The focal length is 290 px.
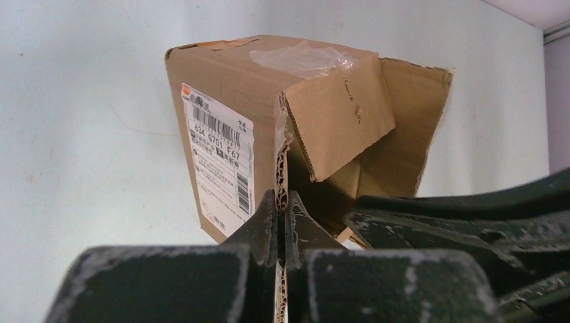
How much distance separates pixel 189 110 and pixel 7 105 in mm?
247

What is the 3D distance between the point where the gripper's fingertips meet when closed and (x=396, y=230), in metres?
0.073

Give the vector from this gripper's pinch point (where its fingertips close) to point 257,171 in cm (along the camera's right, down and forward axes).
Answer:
(-1.4, -1.2, 1.0)

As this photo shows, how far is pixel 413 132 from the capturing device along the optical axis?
19.1 cm

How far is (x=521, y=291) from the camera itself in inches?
5.05

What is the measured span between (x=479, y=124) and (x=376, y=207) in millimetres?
530

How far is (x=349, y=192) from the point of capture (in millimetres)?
250

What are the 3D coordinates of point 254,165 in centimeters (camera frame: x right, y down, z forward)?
(-1.8, 0.2, 15.9)

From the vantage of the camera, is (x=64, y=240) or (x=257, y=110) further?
(x=64, y=240)

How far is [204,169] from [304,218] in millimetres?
117

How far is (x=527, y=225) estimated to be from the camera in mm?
132

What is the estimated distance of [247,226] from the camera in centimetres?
9.6

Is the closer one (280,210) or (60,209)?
(280,210)

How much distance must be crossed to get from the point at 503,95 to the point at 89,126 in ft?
2.489

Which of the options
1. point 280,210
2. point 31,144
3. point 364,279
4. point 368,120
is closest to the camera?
point 364,279

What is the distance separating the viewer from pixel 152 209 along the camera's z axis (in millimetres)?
334

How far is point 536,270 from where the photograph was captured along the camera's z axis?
0.408 feet

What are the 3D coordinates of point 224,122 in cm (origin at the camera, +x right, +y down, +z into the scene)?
(-3.6, -2.3, 16.7)

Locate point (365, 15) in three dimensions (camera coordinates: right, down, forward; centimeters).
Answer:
(13.4, -25.1, 49.1)

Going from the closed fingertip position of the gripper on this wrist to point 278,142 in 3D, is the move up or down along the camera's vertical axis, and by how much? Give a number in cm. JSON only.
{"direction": "up", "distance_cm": 2.7}

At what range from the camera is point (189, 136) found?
0.656 feet

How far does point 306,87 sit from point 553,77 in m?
0.889

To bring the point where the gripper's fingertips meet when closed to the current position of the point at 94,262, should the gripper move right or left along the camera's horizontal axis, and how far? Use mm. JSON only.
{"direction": "left", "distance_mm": 20}

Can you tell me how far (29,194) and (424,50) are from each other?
62.4 cm

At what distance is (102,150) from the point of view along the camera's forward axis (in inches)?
12.64

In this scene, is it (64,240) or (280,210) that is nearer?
(280,210)

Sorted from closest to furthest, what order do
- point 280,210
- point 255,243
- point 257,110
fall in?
point 255,243 → point 280,210 → point 257,110
